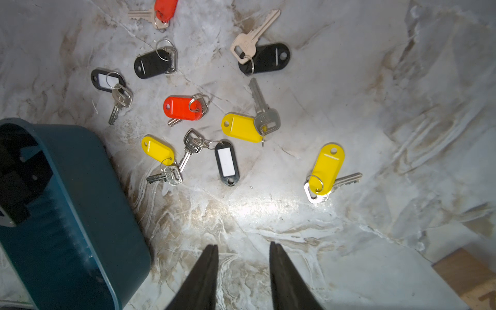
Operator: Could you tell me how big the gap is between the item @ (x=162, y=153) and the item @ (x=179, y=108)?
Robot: 3.2 cm.
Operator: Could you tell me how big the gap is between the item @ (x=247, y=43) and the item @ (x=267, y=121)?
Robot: 1.4 cm.
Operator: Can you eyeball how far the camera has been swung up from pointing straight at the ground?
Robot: 18°.
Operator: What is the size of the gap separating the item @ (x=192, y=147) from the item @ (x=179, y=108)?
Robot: 1.0 cm.
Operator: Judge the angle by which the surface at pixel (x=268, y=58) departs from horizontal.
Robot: 4°.
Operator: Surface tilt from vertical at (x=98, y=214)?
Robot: 12°.
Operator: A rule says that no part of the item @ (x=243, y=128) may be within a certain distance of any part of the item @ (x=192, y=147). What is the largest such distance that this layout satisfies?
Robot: 2.7 cm.
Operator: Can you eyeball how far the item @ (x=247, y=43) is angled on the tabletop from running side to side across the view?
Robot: 39°.
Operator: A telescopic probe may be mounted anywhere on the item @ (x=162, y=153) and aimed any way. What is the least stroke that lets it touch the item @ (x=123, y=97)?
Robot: 3.9 cm.
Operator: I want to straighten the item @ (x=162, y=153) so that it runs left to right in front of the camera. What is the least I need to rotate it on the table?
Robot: 24°.
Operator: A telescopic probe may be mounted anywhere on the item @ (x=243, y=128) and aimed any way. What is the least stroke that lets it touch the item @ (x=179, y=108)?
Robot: 2.3 cm.
